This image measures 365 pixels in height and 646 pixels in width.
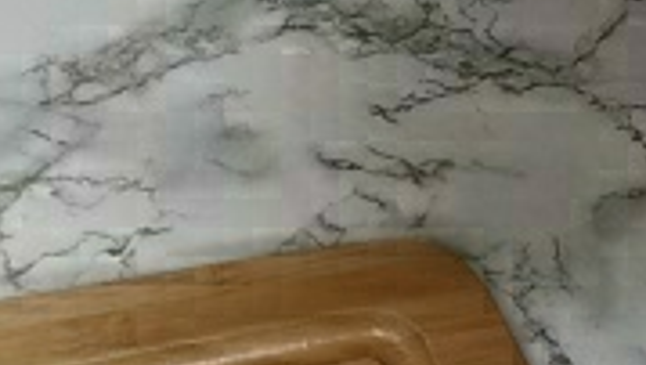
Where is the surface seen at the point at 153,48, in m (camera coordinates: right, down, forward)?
(-0.038, -0.030, 0.260)

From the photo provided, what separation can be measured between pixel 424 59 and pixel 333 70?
0.021 meters

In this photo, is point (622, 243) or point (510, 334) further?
point (622, 243)

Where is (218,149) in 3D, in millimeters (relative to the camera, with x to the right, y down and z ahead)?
(-23, -7, 250)

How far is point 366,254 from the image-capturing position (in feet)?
0.720

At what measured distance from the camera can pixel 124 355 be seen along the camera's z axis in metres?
0.213

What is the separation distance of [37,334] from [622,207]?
12.3cm

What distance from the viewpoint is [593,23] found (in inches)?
10.20

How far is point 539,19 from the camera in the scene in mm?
260

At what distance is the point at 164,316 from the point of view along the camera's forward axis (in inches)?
8.45

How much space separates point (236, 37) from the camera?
260mm

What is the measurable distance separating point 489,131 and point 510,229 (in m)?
0.024

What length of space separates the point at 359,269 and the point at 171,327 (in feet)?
0.120

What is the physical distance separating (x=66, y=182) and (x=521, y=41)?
0.106 m

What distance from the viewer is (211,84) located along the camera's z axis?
0.256 metres

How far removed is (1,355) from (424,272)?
7.8 centimetres

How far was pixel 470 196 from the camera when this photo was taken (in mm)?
243

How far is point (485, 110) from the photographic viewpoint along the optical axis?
0.251m

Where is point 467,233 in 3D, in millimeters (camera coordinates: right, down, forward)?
(31, 11, 240)

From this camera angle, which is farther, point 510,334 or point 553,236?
point 553,236
